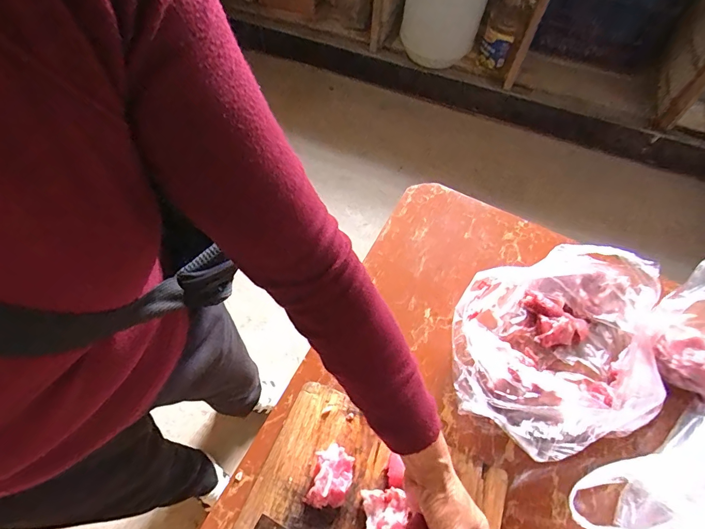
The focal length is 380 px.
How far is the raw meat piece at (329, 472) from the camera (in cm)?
44.0
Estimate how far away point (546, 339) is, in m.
0.465
